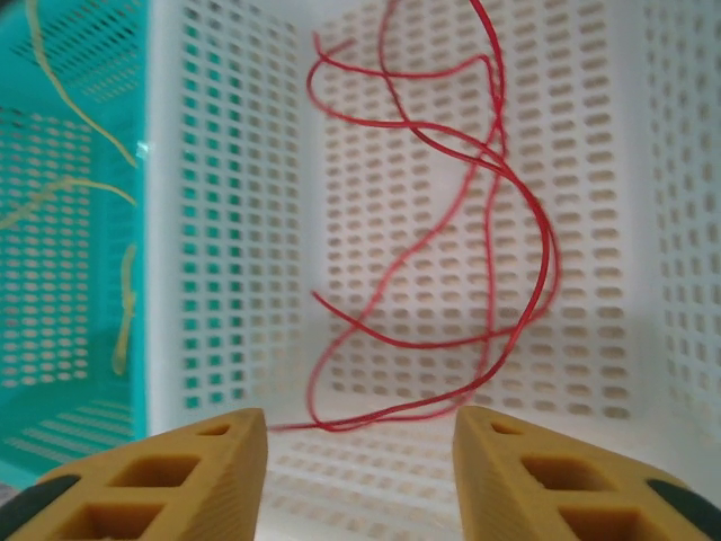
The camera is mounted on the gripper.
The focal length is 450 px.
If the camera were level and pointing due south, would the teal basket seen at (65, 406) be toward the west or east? east
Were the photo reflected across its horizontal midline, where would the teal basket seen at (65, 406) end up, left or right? left
